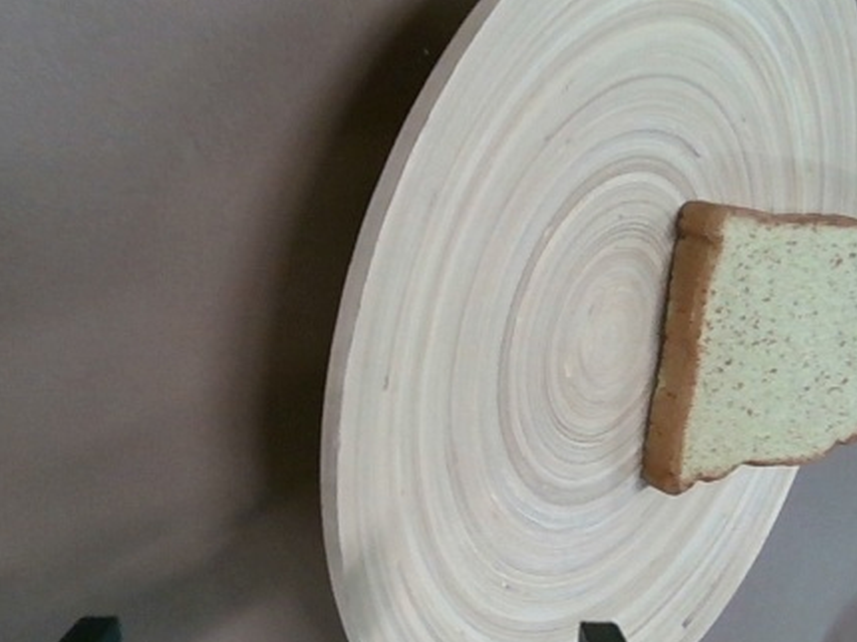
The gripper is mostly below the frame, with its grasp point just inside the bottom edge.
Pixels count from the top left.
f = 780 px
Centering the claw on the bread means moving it 16.9 cm right and 6.1 cm up.
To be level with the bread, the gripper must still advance 15.6 cm.
